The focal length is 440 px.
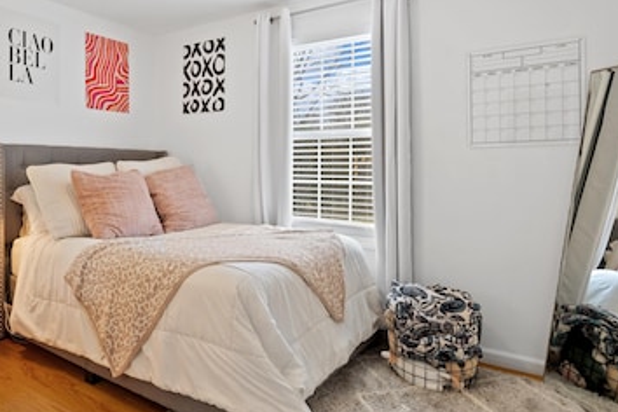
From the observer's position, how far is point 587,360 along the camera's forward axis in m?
2.52

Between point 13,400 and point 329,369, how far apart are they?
1526mm

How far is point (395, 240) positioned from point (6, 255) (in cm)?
248

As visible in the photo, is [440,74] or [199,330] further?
[440,74]

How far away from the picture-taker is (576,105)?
2.67 metres

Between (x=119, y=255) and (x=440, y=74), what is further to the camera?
(x=440, y=74)

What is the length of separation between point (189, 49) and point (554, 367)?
334 cm

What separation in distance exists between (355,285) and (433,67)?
1451 mm

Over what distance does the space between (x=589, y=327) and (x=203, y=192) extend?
92.6 inches

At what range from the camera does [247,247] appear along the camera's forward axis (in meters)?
2.26

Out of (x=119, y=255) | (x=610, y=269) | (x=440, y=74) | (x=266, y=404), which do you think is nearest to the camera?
(x=266, y=404)

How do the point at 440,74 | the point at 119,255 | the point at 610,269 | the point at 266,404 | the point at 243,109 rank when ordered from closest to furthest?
the point at 266,404, the point at 119,255, the point at 610,269, the point at 440,74, the point at 243,109

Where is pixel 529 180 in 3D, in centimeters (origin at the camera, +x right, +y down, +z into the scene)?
(118, -16, 277)

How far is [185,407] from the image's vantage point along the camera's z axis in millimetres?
1852

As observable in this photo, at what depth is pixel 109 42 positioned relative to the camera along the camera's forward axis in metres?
3.38

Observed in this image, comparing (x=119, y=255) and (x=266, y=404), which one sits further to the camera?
(x=119, y=255)

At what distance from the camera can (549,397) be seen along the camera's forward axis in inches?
99.1

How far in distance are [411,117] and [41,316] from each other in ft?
8.30

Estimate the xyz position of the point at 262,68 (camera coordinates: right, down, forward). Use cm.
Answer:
(-38, -105, 330)

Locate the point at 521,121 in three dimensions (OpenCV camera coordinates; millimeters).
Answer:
(1149, -496, 2764)

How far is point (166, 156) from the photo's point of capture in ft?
12.5

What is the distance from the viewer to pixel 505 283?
286cm

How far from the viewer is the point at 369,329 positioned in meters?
2.68
